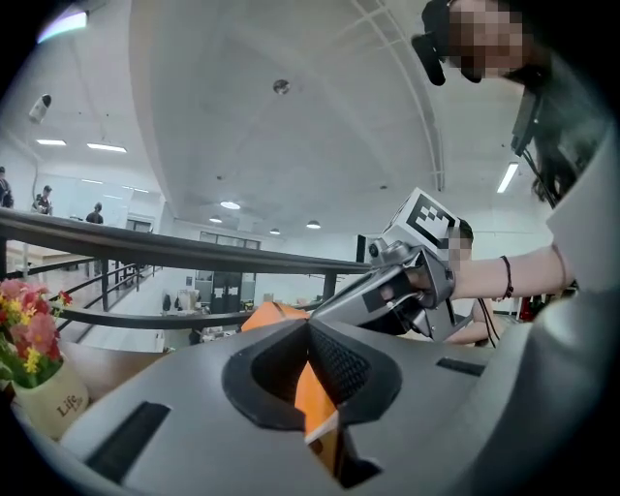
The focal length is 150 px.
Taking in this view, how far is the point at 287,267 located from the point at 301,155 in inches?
124.93

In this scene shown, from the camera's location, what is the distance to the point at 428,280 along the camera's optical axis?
112mm

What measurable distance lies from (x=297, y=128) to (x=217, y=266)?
2.943 m

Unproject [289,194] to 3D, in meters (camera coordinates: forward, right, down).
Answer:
(4.315, -0.577, -1.684)

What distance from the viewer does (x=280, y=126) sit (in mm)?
2195

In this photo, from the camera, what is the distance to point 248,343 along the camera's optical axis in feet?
0.222

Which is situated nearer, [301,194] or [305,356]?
[305,356]

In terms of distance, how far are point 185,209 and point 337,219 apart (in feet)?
19.954

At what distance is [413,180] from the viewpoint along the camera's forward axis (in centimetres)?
324.1

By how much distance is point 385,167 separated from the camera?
2988 mm

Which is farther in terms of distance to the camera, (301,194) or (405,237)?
(301,194)

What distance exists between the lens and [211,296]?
5.810m

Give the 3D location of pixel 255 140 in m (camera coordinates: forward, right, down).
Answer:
(2.469, -1.064, -2.187)

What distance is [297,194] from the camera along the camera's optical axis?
4299mm

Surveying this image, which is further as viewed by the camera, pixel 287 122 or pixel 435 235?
pixel 287 122

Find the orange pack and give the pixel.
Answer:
(276, 311)

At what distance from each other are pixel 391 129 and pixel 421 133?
63.1 cm

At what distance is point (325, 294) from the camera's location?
74.8 centimetres
